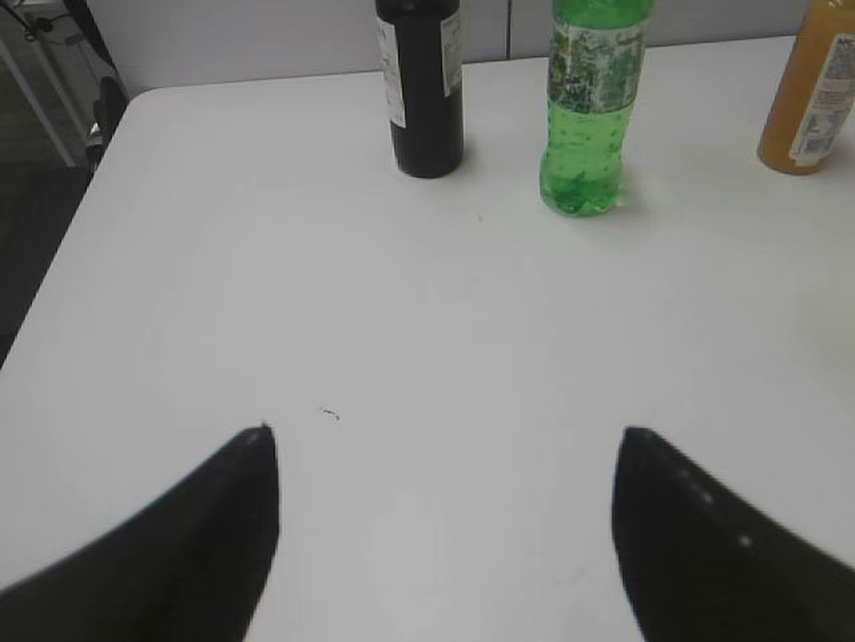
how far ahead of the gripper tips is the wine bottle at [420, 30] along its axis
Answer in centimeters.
36.9 cm
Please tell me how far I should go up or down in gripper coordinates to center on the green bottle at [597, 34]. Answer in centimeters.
8.4 cm up
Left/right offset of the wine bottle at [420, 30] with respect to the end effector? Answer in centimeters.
1.2 cm to the left
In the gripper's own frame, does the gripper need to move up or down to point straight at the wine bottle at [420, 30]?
up
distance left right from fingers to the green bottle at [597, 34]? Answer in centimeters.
9.2 cm to the right
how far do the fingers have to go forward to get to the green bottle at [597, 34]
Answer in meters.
0.310 m
